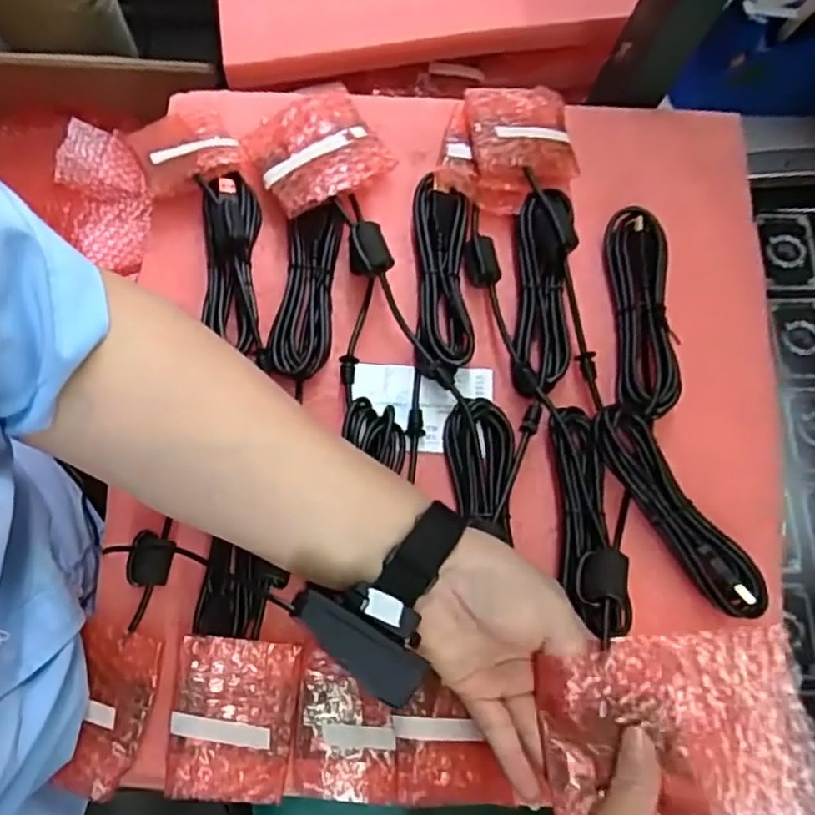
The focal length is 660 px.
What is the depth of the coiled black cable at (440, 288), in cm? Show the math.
Opposite edges: (433, 176), (440, 365)
Physical size ≈ 13.0 cm
Size in pixels = √((440 - 433)² + (365 - 176)²) = 189 px
Depth = focal length × physical size / size in pixels = 660 × 13.0 / 189 = 45.4 cm
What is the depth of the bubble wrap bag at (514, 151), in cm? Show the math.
Opposite edges: (432, 173), (578, 173)
Physical size ≈ 10.7 cm
Size in pixels = 578 - 432 = 146 px
Depth = focal length × physical size / size in pixels = 660 × 10.7 / 146 = 48.4 cm
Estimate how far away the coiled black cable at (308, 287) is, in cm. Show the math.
Opposite edges: (333, 202), (297, 396)
Physical size ≈ 13.5 cm
Size in pixels = √((333 - 297)² + (396 - 202)²) = 197 px
Depth = focal length × physical size / size in pixels = 660 × 13.5 / 197 = 45.2 cm
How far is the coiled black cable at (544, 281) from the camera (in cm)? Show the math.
Opposite edges: (549, 189), (546, 395)
Physical size ≈ 13.8 cm
Size in pixels = √((549 - 546)² + (395 - 189)²) = 206 px
Depth = focal length × physical size / size in pixels = 660 × 13.8 / 206 = 44.2 cm
